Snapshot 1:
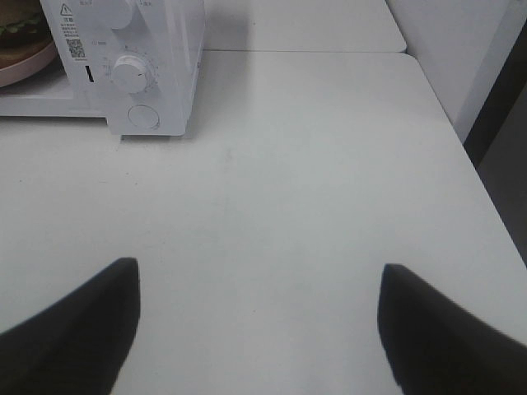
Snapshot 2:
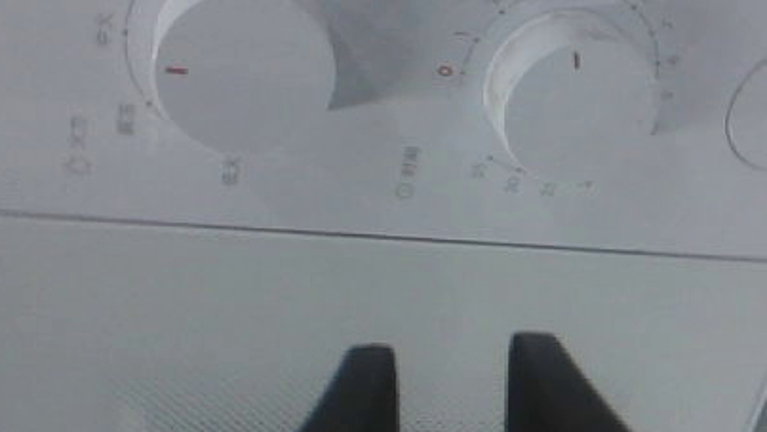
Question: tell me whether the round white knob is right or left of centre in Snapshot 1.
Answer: Left.

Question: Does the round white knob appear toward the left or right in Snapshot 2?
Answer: Right.

